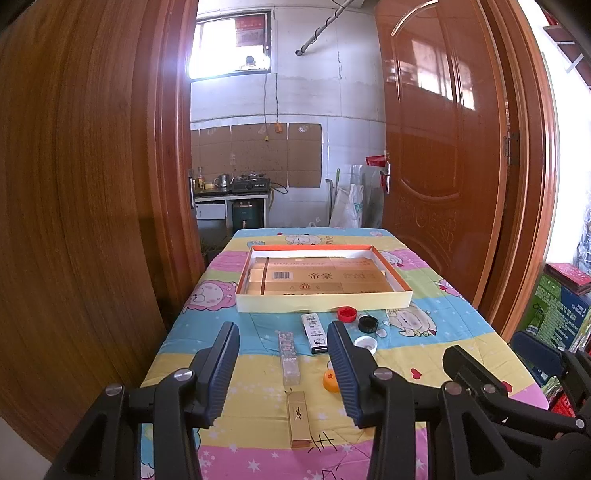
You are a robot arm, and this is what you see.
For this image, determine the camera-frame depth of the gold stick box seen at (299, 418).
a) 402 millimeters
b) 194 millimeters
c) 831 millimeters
b
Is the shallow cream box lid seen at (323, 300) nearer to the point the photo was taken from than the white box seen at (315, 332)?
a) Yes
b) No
b
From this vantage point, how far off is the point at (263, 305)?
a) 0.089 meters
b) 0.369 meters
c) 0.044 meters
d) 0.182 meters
b
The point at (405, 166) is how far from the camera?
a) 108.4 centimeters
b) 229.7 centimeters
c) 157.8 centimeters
a
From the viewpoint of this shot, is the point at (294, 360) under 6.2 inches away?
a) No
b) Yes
a
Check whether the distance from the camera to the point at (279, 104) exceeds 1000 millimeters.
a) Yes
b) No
a
